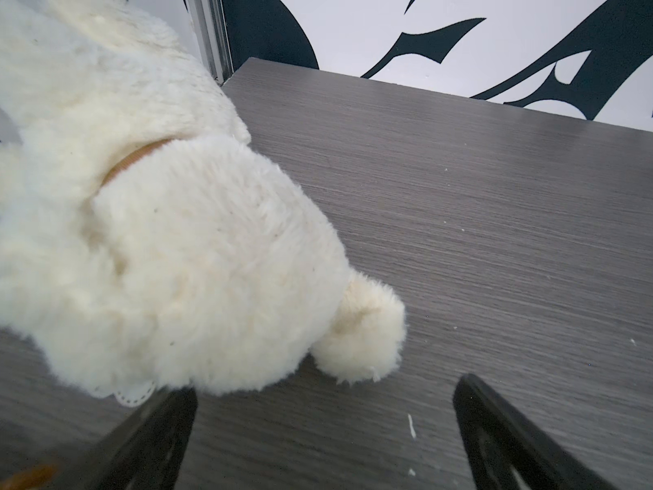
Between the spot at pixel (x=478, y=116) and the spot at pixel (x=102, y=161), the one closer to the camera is the spot at pixel (x=102, y=161).
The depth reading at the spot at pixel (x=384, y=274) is 20.1cm.
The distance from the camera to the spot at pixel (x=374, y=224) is 22.9cm.
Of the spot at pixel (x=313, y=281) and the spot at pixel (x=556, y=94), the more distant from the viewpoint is the spot at pixel (x=556, y=94).
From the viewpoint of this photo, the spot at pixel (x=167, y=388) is 8.7cm away.
